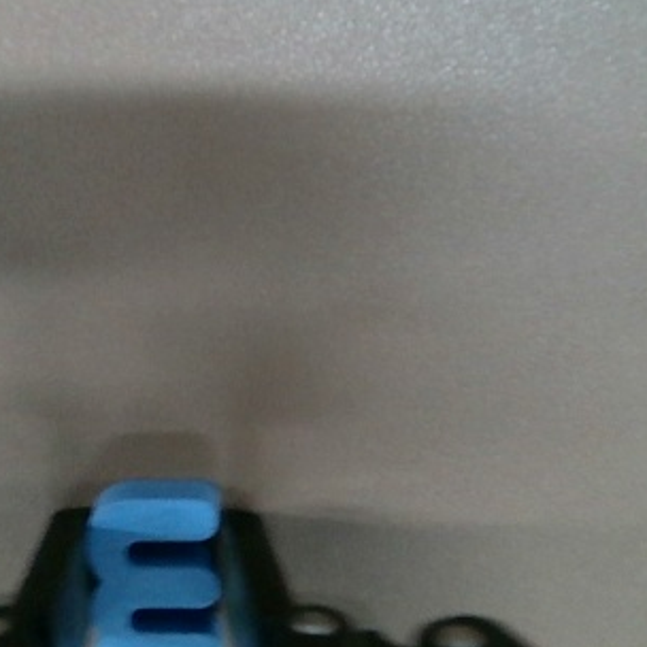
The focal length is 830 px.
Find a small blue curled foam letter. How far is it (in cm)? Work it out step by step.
Location: (152, 526)
Opposite edges: (97, 577), (216, 576)
Apparent size = √((216 - 97)² + (577 - 576)²) = 119 px
Real size ≈ 2.1 cm
Distance from the camera = focal length × real size / apparent size = 830 × 2.1 / 119 = 14.6 cm
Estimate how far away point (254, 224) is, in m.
0.14
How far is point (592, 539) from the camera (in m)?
0.15
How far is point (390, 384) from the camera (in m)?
0.14
